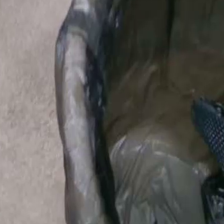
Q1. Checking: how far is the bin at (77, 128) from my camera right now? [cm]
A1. 11.9 cm

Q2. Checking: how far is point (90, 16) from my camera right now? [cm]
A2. 14.8 cm

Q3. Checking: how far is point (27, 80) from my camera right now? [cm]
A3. 44.1 cm

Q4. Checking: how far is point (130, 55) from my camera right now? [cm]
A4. 28.7 cm

